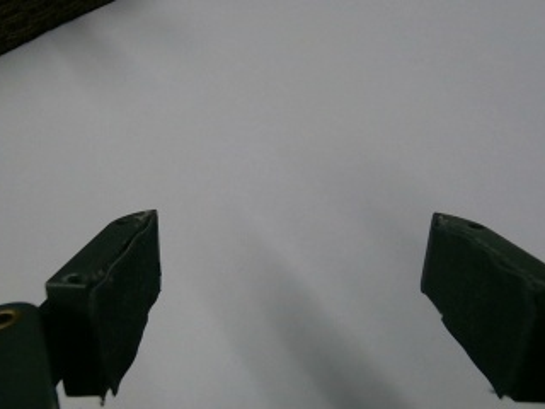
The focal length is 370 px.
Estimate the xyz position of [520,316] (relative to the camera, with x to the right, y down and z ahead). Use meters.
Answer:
(0.044, 0.020, 0.068)

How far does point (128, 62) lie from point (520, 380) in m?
0.35

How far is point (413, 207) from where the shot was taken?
0.644 ft

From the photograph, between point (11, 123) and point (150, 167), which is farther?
point (11, 123)

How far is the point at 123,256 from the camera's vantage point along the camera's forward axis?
0.247 feet

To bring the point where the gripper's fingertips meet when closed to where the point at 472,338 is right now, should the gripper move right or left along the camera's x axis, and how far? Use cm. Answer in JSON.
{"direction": "right", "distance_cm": 3.9}

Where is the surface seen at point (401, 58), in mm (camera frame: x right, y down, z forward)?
(92, -104, 269)

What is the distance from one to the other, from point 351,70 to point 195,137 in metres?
0.12

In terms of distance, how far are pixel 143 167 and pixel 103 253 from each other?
181 millimetres

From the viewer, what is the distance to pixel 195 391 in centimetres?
15.9

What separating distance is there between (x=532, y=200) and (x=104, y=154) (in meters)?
0.26

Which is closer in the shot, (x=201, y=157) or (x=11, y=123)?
(x=201, y=157)

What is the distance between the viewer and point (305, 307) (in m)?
0.17

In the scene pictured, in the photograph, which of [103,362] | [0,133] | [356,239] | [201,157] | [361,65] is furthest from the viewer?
[0,133]

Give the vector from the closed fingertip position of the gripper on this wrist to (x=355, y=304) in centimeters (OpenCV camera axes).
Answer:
(3.4, 3.9, 5.9)

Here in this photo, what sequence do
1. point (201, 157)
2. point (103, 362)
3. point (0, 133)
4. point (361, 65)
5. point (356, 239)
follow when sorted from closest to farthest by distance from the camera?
point (103, 362), point (356, 239), point (201, 157), point (361, 65), point (0, 133)

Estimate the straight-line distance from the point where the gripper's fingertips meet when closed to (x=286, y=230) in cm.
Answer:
8.7

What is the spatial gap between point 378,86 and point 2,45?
37.7cm

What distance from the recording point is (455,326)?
86 mm

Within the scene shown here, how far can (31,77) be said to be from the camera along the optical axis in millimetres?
339

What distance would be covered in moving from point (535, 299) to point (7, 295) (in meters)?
0.24

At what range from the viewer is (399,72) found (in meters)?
0.26

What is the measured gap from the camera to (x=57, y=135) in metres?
0.28

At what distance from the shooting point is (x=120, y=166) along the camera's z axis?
0.25m

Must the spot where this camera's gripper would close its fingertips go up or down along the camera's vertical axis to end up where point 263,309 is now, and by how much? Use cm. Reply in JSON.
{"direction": "down", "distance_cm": 4.3}

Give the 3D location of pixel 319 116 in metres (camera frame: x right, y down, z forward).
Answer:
(0.031, -0.058, 0.247)
